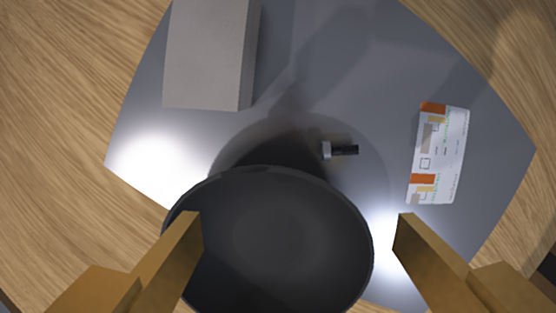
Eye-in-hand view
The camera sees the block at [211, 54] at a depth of 12 cm.
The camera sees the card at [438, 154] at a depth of 18 cm.
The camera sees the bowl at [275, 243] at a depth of 20 cm.
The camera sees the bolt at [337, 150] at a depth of 17 cm.
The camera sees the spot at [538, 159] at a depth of 18 cm.
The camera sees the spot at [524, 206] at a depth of 19 cm.
